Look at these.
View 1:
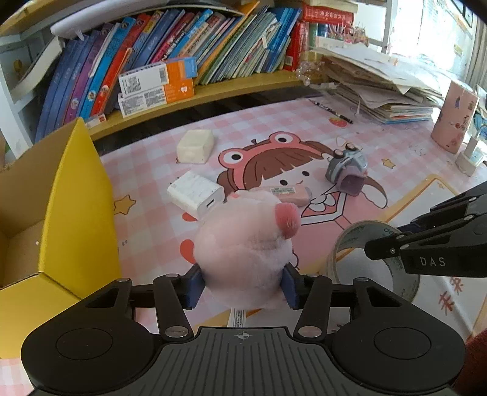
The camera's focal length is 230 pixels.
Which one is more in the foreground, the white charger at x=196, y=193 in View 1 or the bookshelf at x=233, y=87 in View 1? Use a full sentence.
Measured from the camera, the closer of the white charger at x=196, y=193 in View 1 and the bookshelf at x=233, y=87 in View 1 is the white charger.
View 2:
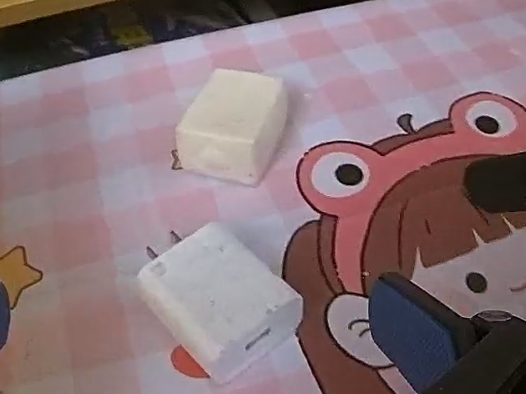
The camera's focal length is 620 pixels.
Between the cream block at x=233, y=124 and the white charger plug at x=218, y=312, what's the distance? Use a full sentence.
The straight-line distance between the cream block at x=233, y=124 and the white charger plug at x=218, y=312 is 101 mm.
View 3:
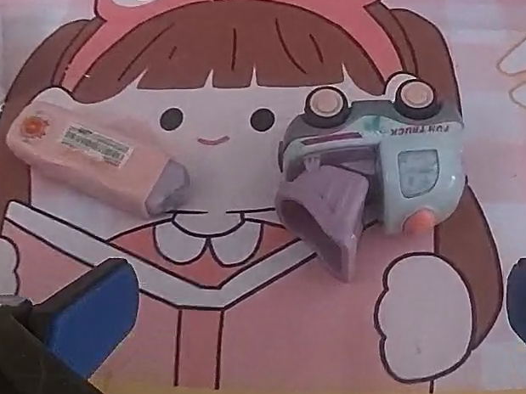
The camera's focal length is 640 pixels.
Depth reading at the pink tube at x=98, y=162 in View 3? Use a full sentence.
The pink tube at x=98, y=162 in View 3 lies at roughly 220 mm from the camera.
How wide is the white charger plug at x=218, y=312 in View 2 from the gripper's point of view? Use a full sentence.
In reality, the white charger plug at x=218, y=312 in View 2 is 56 mm wide.
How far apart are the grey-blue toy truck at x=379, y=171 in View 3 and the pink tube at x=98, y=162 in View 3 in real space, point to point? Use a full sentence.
The estimated distance from the pink tube at x=98, y=162 in View 3 to the grey-blue toy truck at x=379, y=171 in View 3 is 102 mm.
